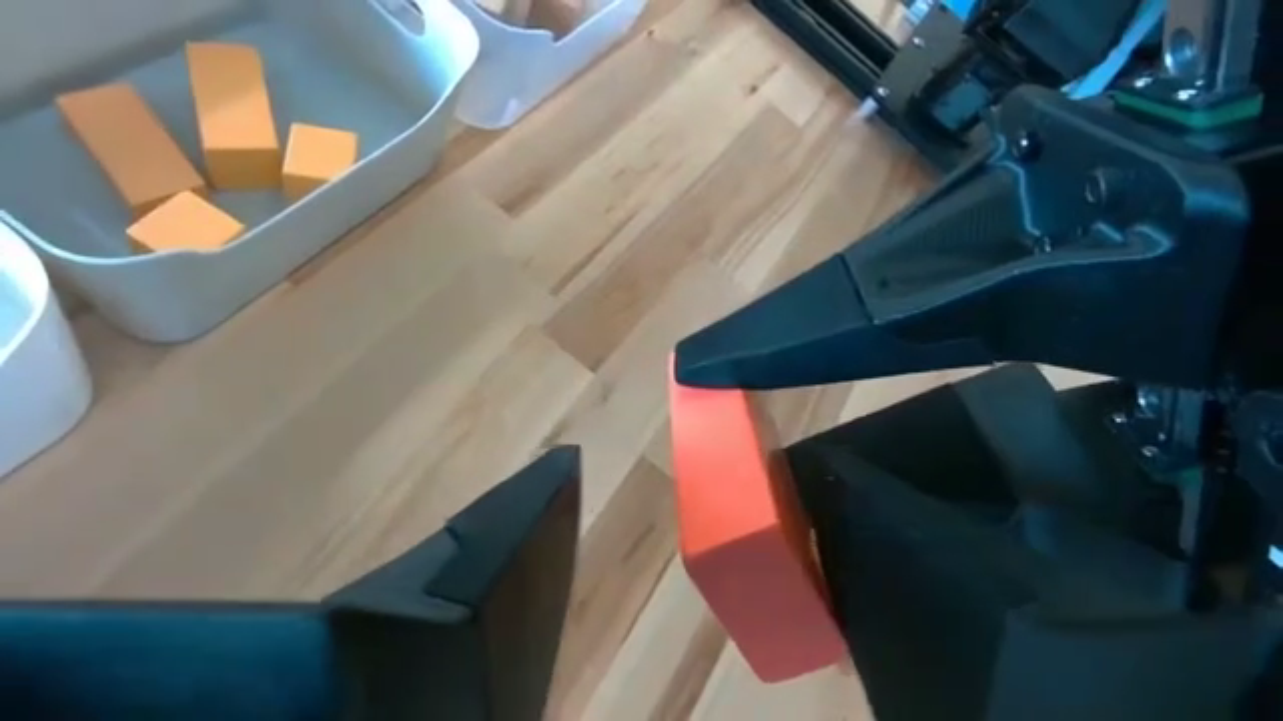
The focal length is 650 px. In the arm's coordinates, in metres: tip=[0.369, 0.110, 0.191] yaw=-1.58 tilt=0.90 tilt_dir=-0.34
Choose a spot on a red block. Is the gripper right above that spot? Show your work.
Red block: pixel (746, 525)
Where the gripper would land: (706, 479)
Error right in the image ≈ -0.002 m
Error up in the image ≈ -0.012 m
Image right, in the arm's axes = (cos(yaw), sin(yaw)) = (cos(-1.58), sin(-1.58)) = (-0.009, -1.000)
Image up, in the arm's axes = (-sin(yaw), cos(yaw)) = (1.000, -0.009)
Move = error right · image right + error up · image up = -0.002 · (-0.009, -1.000) + (-0.012) · (1.000, -0.009) = (-0.012, 0.002) m
Goal = tip + move = (0.369, 0.110) + (-0.012, 0.002) = (0.357, 0.112) m
Distance to move = √((-0.012)² + 0.002²) = 0.012 m
Lined up (within 0.02 m)? 0.012 < 0.02, so yes
